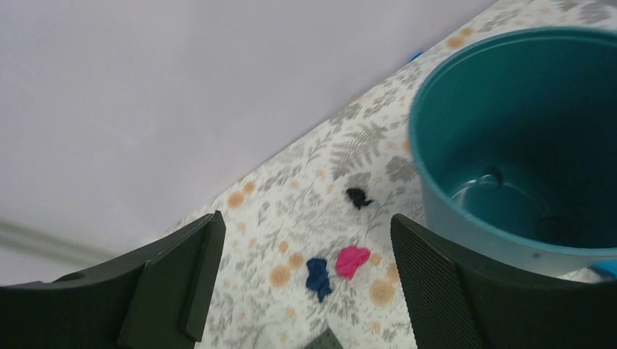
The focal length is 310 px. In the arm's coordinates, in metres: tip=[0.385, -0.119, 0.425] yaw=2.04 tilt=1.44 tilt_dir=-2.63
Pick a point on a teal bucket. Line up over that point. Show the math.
Teal bucket: at (513, 118)
Spot straight below the gripper: (388, 323)
Gap right in the picture ≈ 0.212 m
Gap up in the picture ≈ 0.231 m
Picture right, in the arm's axes = (cos(yaw), sin(yaw)) = (cos(2.04), sin(2.04)) = (-0.452, 0.892)
Picture up, in the arm's axes = (-sin(yaw), cos(yaw)) = (-0.892, -0.452)
Move = gap right × picture right + gap up × picture up = 0.212 × (-0.452, 0.892) + 0.231 × (-0.892, -0.452) = (-0.302, 0.085) m
Target = tip + move = (0.385, -0.119) + (-0.302, 0.085) = (0.083, -0.034) m
Distance to move = √((-0.302)² + 0.085²) = 0.314 m
Lined up before the move (within 0.02 m)? 0.314 ≥ 0.02, so no
